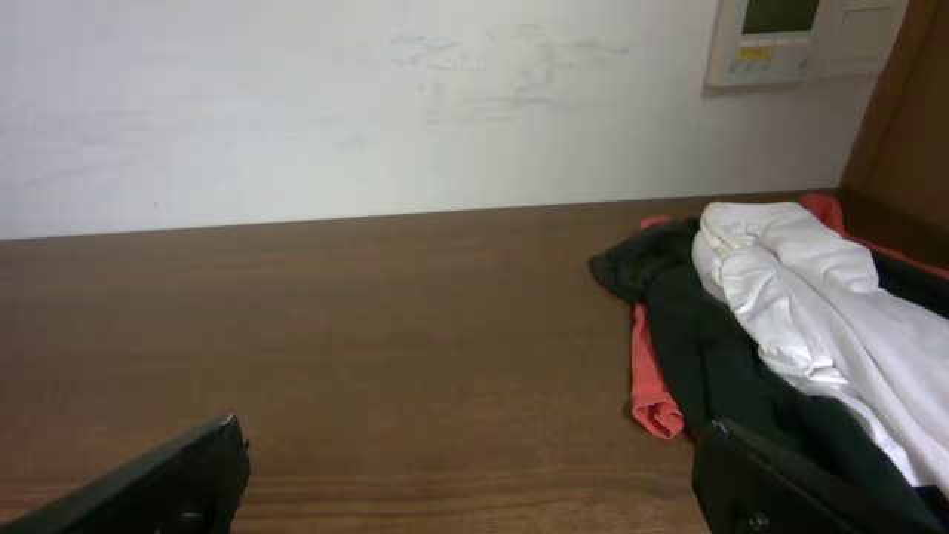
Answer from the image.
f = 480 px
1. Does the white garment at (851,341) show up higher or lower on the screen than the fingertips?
In the 2D image, the white garment at (851,341) appears higher than the fingertips.
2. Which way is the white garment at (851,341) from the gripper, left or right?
Hmm, right.
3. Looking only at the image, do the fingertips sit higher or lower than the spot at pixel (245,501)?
In the image, the fingertips appear higher than the spot at pixel (245,501).
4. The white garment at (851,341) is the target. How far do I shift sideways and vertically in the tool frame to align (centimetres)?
You'd move 25.0 cm right and 10.5 cm down.
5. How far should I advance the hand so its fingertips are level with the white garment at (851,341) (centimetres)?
Approx. 19.5 cm.
